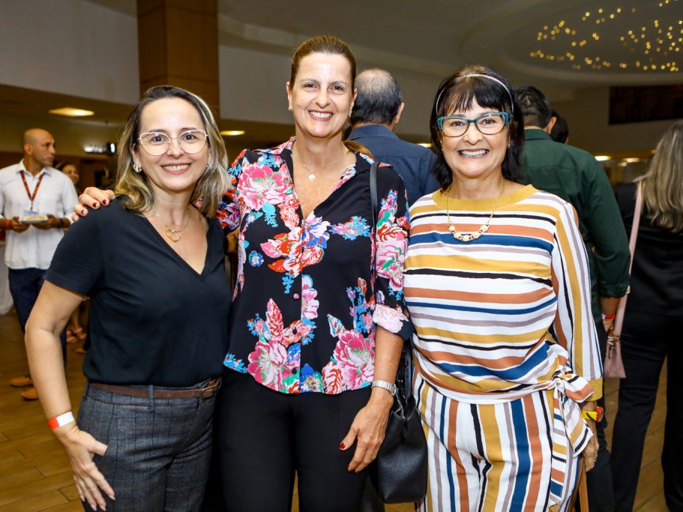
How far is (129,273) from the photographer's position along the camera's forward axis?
4.73ft

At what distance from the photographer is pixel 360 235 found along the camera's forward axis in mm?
1550

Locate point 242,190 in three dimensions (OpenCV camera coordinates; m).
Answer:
(-0.29, -0.19, 1.63)

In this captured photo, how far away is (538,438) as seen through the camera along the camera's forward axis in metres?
1.50

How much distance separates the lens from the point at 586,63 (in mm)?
11526

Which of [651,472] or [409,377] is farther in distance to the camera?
[651,472]

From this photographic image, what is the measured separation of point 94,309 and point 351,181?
0.79 m

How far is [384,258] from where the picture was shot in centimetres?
158

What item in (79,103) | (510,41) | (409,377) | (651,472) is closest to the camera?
(409,377)

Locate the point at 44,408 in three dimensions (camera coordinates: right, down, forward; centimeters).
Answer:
(-77, 39, 144)

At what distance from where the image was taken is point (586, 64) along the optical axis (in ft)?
38.1

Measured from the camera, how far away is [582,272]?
1509 mm

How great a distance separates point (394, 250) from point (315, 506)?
75 centimetres

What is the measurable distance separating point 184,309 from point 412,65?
35.6 ft

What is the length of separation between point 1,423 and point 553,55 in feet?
34.5

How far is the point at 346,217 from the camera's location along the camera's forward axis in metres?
1.56

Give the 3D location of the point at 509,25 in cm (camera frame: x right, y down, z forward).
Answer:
(253, -348, 855)

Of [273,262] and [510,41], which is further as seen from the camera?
[510,41]

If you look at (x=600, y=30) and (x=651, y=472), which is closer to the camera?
(x=651, y=472)

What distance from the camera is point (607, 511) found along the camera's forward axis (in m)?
2.49

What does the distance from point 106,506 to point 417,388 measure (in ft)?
2.97

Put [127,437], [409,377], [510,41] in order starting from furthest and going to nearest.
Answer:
[510,41] > [409,377] > [127,437]

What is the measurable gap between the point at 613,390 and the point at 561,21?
593cm
